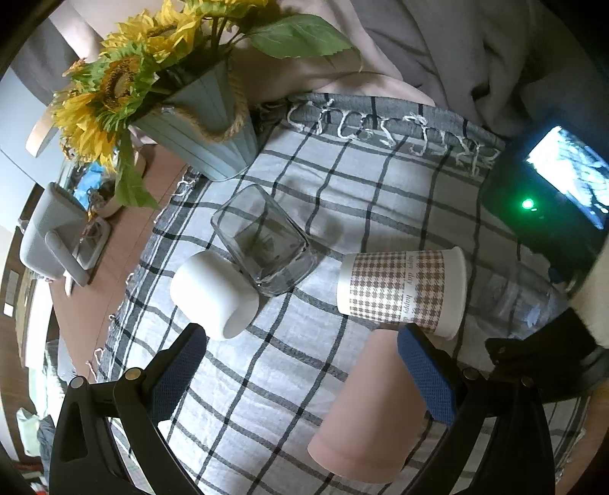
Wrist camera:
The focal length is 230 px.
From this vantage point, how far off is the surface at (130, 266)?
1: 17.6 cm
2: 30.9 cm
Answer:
2: 30.9 cm
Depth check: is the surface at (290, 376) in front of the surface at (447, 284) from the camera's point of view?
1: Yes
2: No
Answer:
2: No
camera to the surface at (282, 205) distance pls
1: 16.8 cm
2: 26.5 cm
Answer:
2: 26.5 cm
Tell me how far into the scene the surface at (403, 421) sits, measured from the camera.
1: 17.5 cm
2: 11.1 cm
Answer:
2: 11.1 cm
